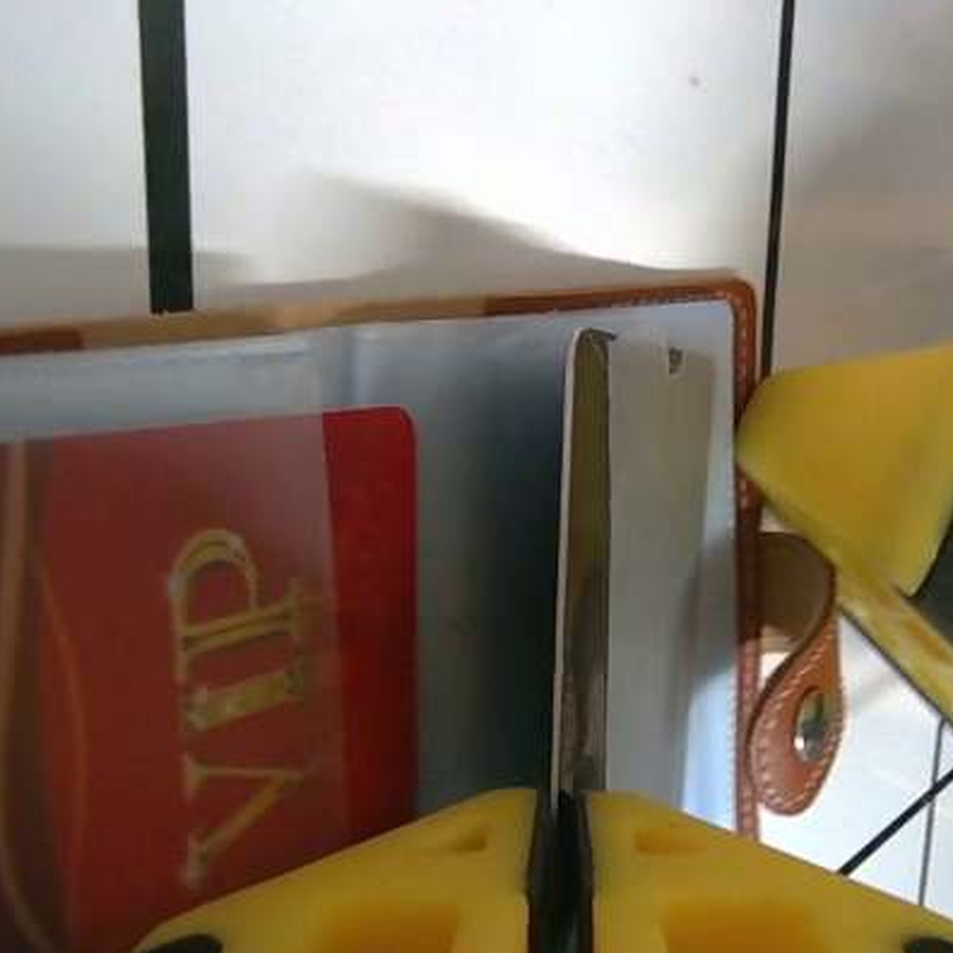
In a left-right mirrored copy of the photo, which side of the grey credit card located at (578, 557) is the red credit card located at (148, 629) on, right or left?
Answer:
right
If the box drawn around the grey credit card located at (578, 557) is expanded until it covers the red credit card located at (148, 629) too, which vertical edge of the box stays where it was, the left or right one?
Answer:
right
